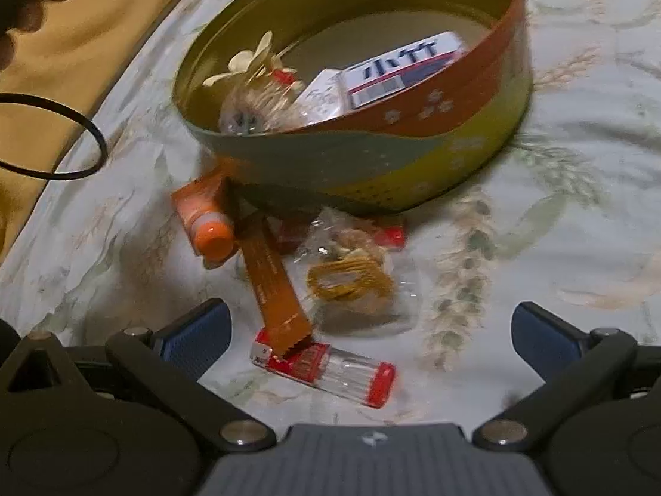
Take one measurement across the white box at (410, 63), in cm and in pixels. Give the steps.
Actual size ≈ 7.9 cm
Endpoints: (342, 92), (461, 42)
Size in the image = √((461 − 342)² + (92 − 42)²) = 129 px
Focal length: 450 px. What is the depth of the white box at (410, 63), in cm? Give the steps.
Depth = focal length × actual size ÷ size in the image = 450 × 7.9 ÷ 129 = 27.6 cm
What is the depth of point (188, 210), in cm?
30.4
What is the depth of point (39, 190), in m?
0.389
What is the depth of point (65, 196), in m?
0.371
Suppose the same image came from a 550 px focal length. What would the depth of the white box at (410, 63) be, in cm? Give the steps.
Depth = focal length × actual size ÷ size in the image = 550 × 7.9 ÷ 129 = 33.7 cm
